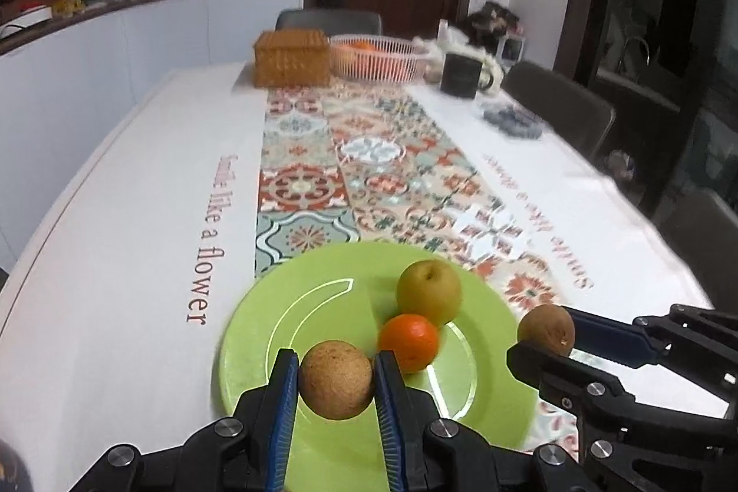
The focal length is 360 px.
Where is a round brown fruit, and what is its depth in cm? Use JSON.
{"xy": [334, 382], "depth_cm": 10.4}
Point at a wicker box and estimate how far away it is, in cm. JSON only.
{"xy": [288, 58], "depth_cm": 63.3}
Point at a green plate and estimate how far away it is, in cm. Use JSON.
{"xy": [334, 291], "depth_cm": 28.2}
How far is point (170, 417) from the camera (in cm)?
21.0
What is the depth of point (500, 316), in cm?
26.0
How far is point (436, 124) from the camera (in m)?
0.572
